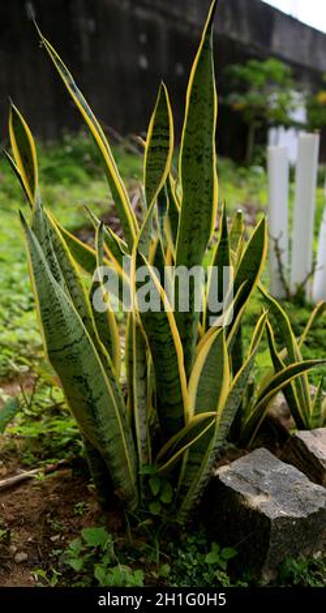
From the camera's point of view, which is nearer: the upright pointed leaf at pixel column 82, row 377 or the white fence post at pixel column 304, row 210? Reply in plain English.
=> The upright pointed leaf is in front.
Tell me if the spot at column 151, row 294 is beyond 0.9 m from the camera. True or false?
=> true
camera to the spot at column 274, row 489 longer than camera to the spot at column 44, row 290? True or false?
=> true
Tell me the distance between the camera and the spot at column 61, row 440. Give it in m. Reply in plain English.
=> Somewhere near 2.35 m.
